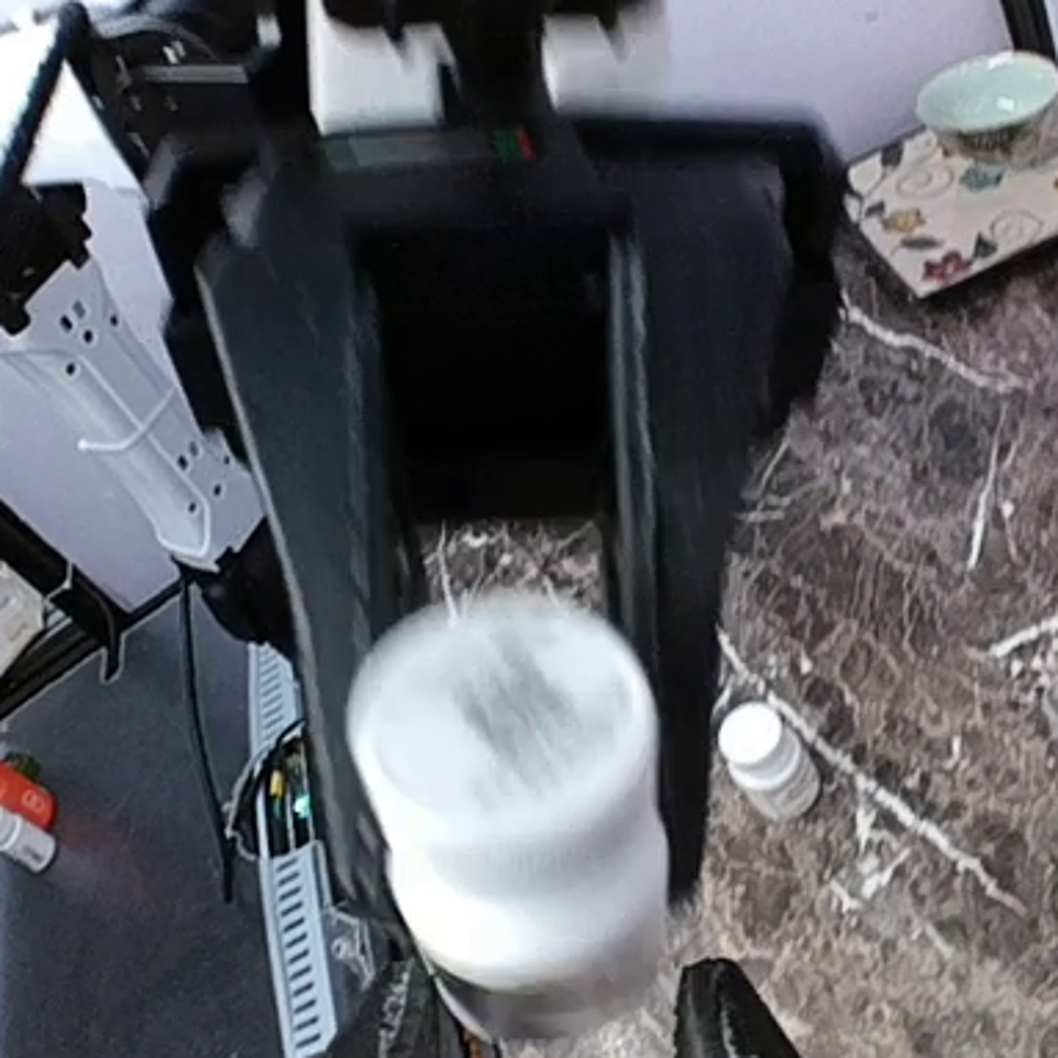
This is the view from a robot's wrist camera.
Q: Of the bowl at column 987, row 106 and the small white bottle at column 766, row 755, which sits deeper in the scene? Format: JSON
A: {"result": "bowl"}
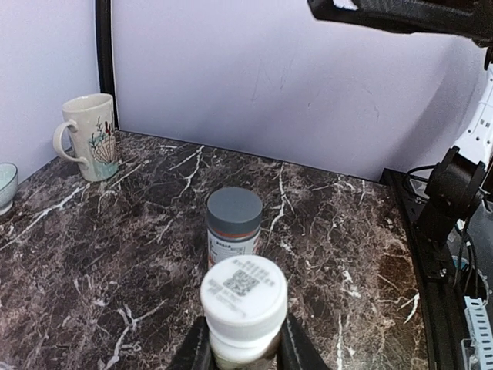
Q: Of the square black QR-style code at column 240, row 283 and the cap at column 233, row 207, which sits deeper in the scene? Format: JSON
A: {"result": "cap"}
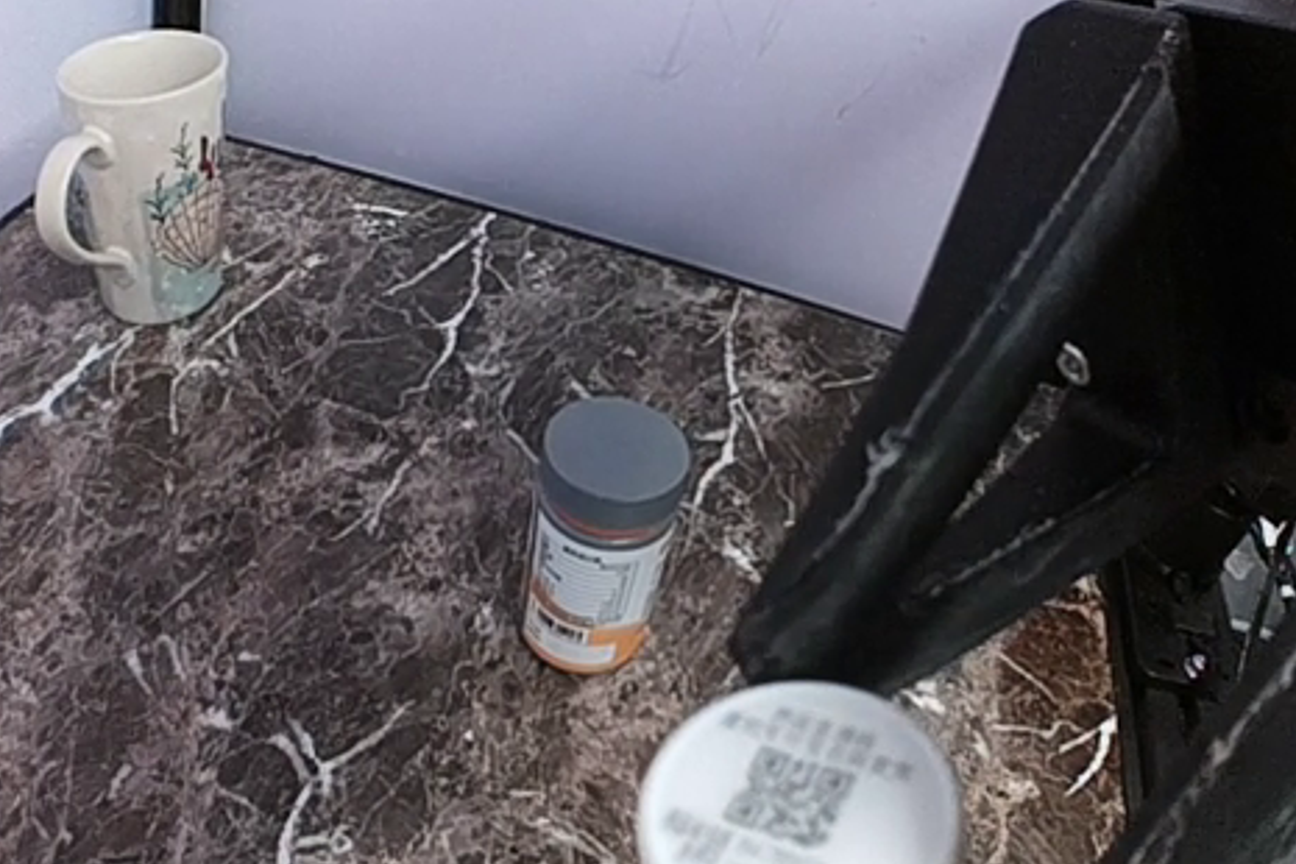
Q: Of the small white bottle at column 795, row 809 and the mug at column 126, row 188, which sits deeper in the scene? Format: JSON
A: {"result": "mug"}
